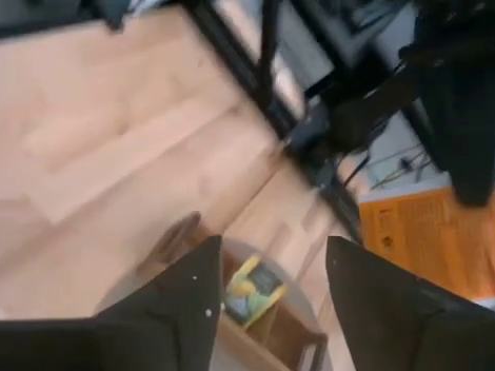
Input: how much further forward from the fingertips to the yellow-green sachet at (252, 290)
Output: Approx. 251 millimeters.
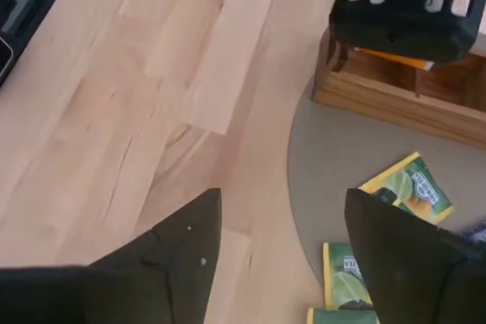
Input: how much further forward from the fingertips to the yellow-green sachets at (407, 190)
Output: Approx. 171 millimeters.
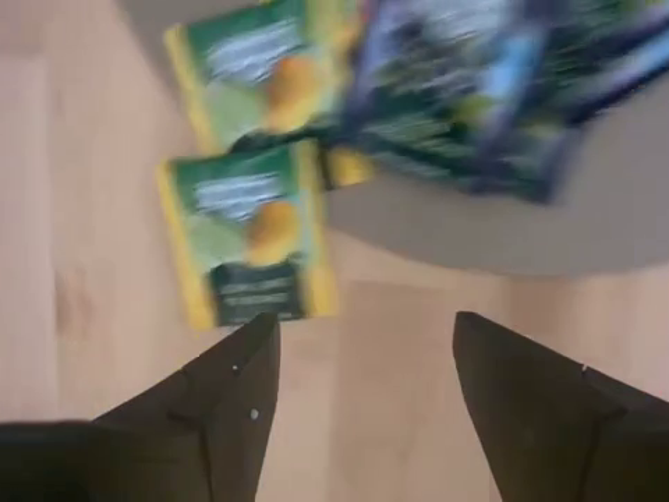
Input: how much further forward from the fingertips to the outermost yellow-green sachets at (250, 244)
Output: Approx. 83 millimeters.
